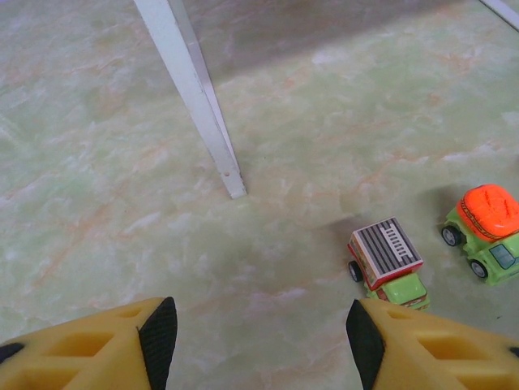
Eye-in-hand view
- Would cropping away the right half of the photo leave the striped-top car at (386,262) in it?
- No
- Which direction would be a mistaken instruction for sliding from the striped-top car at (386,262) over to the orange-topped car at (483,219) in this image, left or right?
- Left
